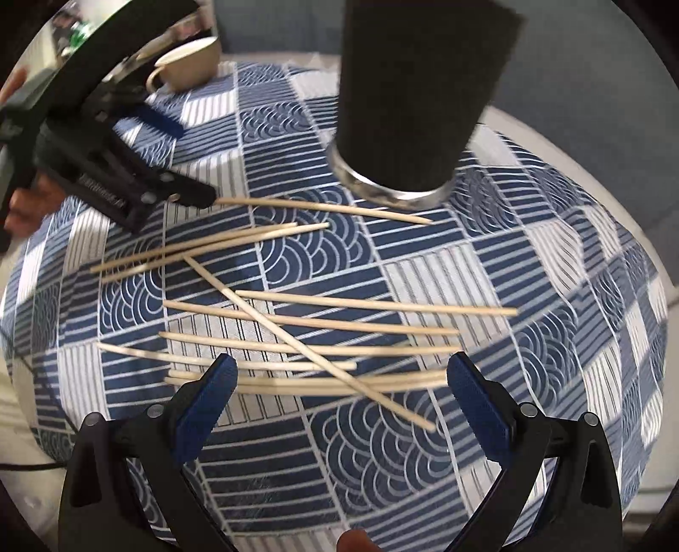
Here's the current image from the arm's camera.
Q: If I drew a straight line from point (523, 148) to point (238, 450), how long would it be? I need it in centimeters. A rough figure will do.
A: 40 cm
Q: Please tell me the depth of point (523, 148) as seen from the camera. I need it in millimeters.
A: 232 mm
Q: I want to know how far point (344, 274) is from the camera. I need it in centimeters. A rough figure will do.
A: 16 cm
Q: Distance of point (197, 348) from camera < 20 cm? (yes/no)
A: Yes
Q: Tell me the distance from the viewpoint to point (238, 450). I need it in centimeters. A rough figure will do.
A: 12 cm
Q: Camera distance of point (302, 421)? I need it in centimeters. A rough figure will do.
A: 13 cm
